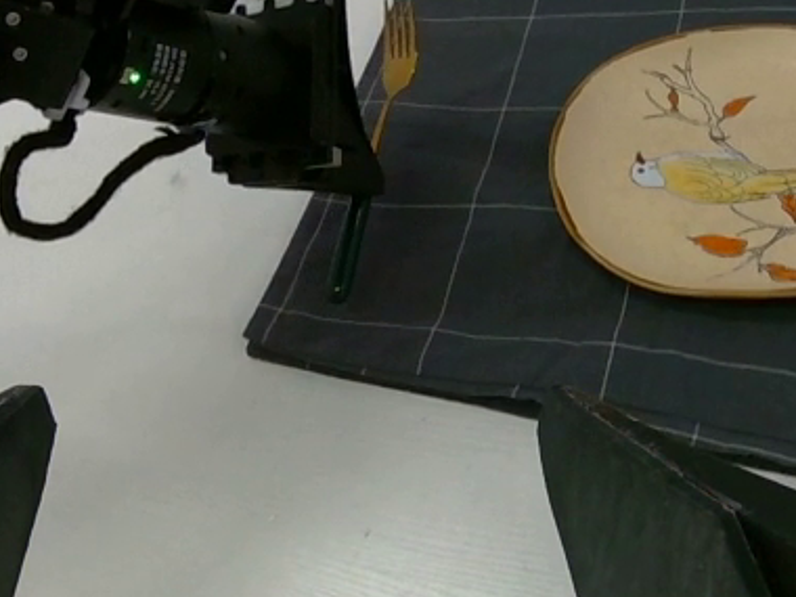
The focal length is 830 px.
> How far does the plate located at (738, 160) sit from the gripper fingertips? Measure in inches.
I'd put it at 16.1 inches.
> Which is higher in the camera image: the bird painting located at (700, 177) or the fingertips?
In the camera image, the bird painting located at (700, 177) appears higher than the fingertips.
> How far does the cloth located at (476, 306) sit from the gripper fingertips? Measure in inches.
I'd put it at 13.1 inches.
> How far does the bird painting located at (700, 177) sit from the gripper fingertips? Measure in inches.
I'd put it at 15.6 inches.
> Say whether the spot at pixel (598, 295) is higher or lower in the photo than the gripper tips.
In the photo, the spot at pixel (598, 295) appears higher than the gripper tips.
